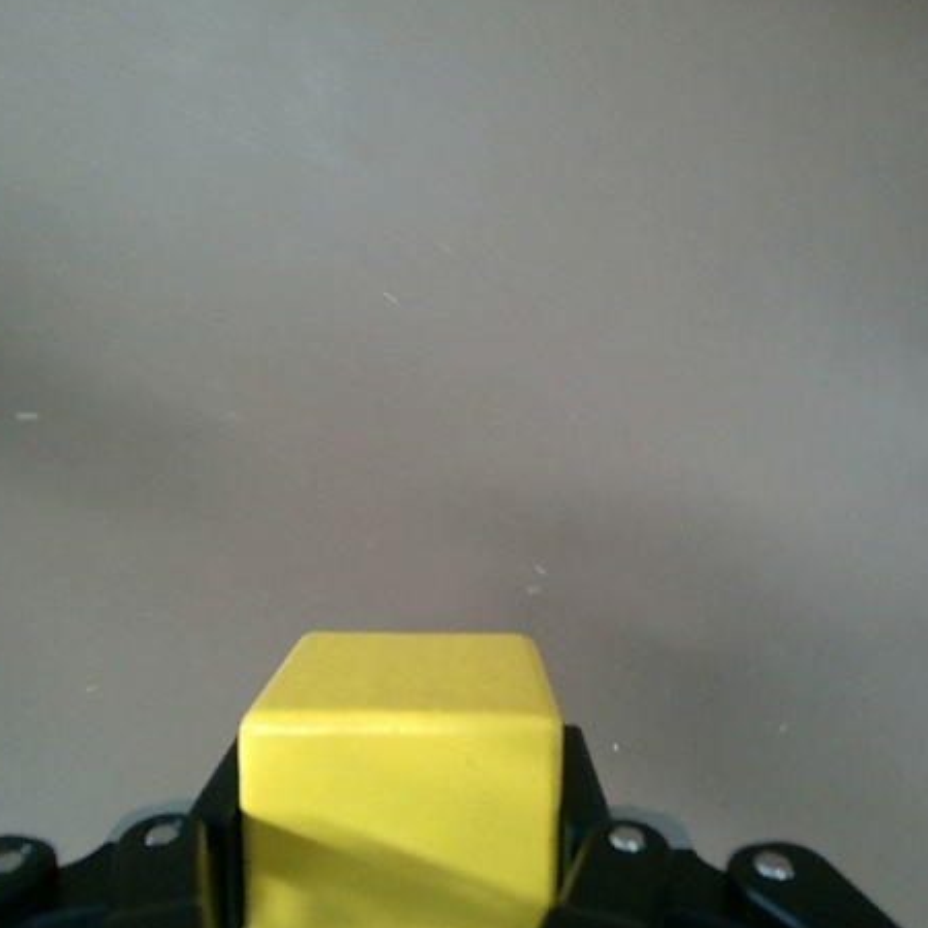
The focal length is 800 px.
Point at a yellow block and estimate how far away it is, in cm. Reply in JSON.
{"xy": [405, 753], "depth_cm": 12.2}
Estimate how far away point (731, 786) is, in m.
0.41
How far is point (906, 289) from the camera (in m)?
0.35
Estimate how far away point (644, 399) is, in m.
0.37
